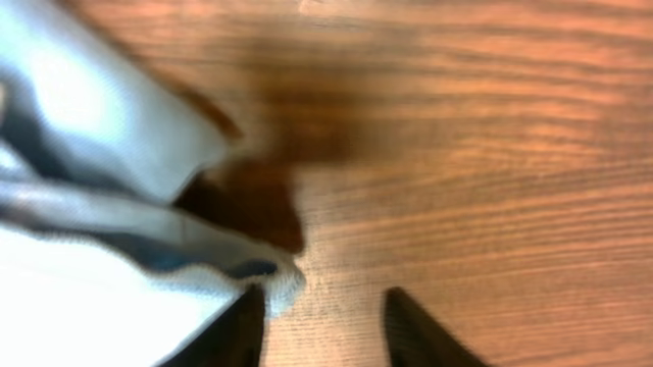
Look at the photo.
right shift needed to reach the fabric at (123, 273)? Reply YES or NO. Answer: NO
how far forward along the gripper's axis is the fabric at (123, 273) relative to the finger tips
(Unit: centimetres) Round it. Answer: 1 cm
